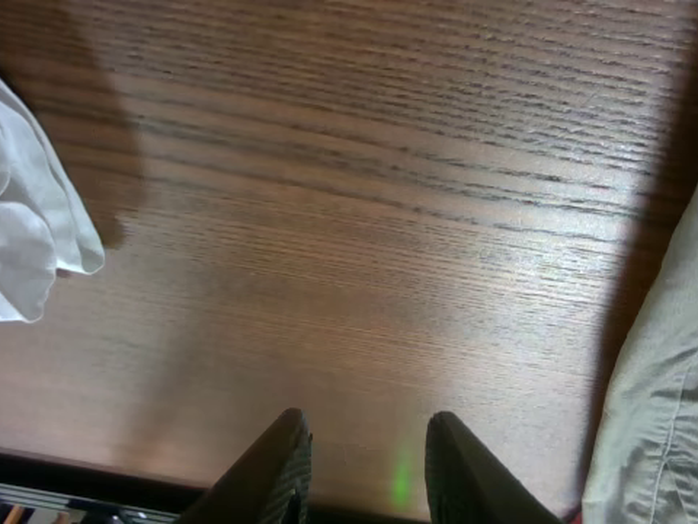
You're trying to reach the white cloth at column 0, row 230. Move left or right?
I'm going with left.
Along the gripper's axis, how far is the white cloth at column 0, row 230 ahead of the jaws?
2.8 in forward.
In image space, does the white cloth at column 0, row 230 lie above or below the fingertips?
The white cloth at column 0, row 230 appears above the fingertips in the 2D image.
